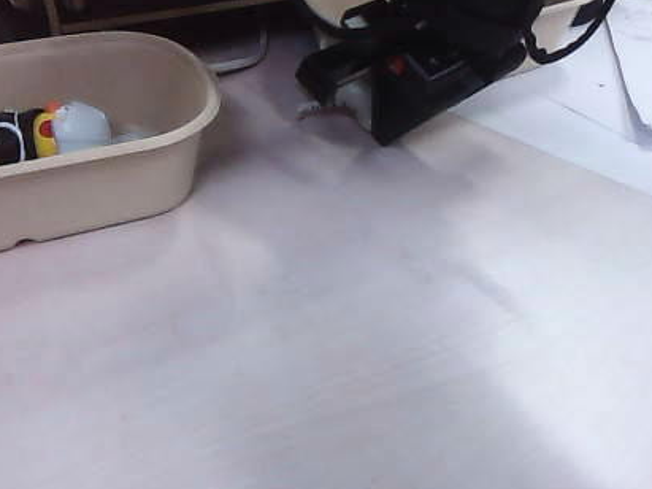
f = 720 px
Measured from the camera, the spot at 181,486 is 228 mm away.
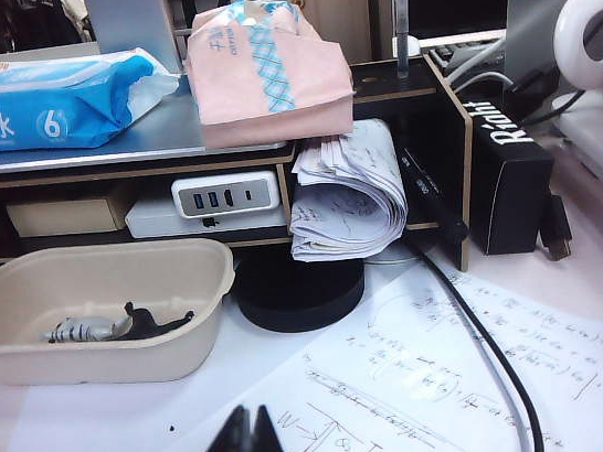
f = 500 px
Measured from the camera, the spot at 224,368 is 330 mm away.
